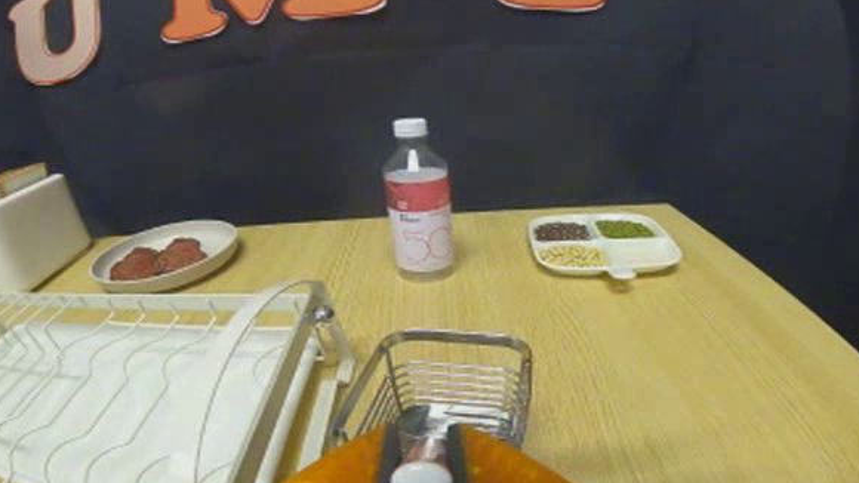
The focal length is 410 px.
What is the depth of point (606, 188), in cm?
61.6
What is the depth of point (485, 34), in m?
0.549
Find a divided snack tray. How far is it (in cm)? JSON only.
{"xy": [622, 258], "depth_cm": 40.9}
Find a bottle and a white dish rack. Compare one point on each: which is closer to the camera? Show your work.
Bottle: pixel (418, 169), depth: about 39.6 cm
White dish rack: pixel (95, 406), depth: about 26.2 cm
Compare the depths: 26.2 < 39.6
Answer: white dish rack
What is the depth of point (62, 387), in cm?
27.8
